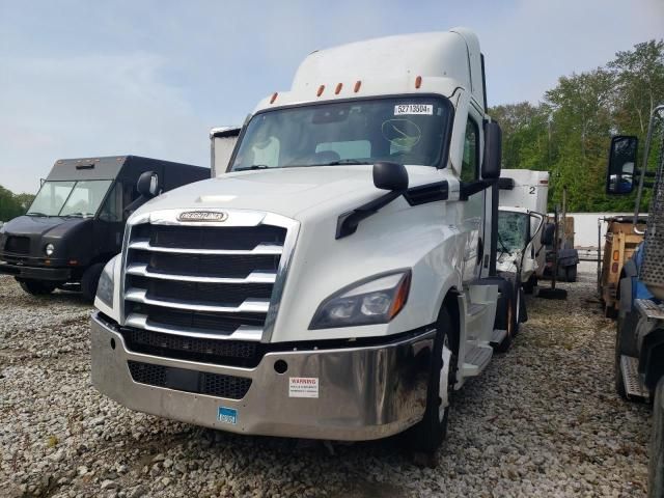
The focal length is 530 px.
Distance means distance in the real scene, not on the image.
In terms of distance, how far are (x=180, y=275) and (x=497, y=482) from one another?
234 cm

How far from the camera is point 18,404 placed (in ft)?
15.1

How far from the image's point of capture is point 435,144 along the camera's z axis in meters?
4.06

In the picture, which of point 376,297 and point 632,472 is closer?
point 376,297

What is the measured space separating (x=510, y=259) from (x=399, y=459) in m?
6.16

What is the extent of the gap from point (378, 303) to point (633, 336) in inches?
113

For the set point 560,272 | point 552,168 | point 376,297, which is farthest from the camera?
point 552,168

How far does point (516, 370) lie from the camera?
5902 mm

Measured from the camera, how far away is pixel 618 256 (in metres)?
9.12

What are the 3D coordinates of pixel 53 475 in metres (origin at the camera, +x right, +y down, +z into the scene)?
(-1.76, 1.43, 3.33)

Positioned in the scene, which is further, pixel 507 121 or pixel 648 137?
pixel 507 121

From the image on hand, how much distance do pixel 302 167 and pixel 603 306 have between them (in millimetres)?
8944

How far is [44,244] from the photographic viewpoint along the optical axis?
9.99m

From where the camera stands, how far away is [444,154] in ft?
13.2

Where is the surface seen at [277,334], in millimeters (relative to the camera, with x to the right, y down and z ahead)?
(-282, 442, 2727)

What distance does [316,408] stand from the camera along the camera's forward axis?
2676 millimetres

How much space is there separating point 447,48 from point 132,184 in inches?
336

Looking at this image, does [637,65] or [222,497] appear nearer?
[222,497]

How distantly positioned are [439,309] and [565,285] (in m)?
13.4

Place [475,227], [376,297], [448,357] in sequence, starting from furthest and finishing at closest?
[475,227]
[448,357]
[376,297]

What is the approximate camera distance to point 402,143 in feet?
13.5

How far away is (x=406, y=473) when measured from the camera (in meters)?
3.33

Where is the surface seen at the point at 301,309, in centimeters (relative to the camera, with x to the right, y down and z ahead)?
(-16, 31, 273)
